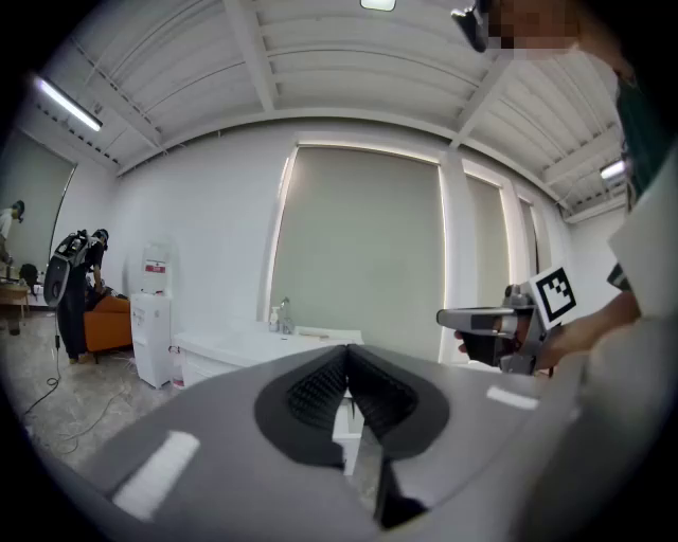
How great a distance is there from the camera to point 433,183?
1.453 metres

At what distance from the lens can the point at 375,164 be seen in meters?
1.450

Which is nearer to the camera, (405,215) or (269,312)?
(269,312)

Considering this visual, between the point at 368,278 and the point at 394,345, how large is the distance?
61.2 centimetres

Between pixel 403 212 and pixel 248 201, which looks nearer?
pixel 248 201

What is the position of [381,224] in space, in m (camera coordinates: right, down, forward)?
(0.355, -0.399, 1.362)

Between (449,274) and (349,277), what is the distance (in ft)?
3.023

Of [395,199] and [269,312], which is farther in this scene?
[395,199]

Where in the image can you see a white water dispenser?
(155, 310)

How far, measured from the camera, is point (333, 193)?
4.558 ft

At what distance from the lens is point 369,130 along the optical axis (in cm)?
132.4

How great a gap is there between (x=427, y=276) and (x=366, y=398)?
1.449 m

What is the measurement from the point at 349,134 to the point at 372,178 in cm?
52.3

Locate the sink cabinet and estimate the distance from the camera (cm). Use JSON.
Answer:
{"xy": [249, 346], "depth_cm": 89.7}

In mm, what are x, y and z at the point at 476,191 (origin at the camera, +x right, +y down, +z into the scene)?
(1584, -932, 1440)

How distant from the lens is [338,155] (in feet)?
4.768

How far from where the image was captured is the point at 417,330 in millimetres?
1258

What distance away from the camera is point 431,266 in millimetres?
1336

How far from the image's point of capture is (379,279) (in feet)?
4.261
